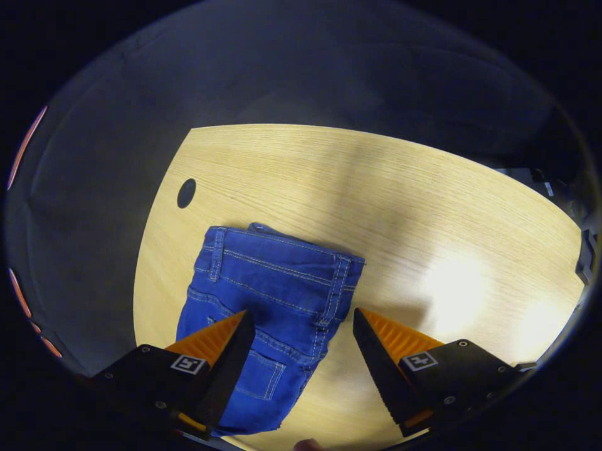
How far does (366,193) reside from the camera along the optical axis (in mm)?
184

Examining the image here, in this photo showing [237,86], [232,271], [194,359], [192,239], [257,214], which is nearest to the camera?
[194,359]

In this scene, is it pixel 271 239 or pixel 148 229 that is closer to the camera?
pixel 271 239

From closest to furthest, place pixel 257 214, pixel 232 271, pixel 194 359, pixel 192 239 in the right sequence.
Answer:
pixel 194 359, pixel 232 271, pixel 257 214, pixel 192 239

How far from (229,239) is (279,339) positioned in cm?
12.3

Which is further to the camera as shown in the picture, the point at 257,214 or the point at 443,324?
the point at 257,214

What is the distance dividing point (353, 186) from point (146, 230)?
0.434m

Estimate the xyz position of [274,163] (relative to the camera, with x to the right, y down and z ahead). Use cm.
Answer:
(-3.2, -8.8, 23.5)

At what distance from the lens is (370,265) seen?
0.547 feet

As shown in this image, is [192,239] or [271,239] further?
[192,239]

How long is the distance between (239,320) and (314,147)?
0.702 ft

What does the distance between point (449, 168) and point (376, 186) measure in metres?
0.084

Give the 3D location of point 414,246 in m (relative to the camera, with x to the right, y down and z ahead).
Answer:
(0.100, 0.020, 0.155)

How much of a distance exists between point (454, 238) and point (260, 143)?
0.268 m

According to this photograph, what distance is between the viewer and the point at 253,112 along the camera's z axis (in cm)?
39.7

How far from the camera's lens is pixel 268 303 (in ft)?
0.541

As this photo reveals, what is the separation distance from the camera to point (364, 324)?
0.118 m

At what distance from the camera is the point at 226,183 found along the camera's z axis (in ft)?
0.857

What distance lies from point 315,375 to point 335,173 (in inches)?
9.74

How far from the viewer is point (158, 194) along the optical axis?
1.149 feet

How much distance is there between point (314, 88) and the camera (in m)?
0.359

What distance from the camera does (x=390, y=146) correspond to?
184 mm

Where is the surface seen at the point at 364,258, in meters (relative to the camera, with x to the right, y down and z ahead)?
(0.054, 0.032, 0.162)
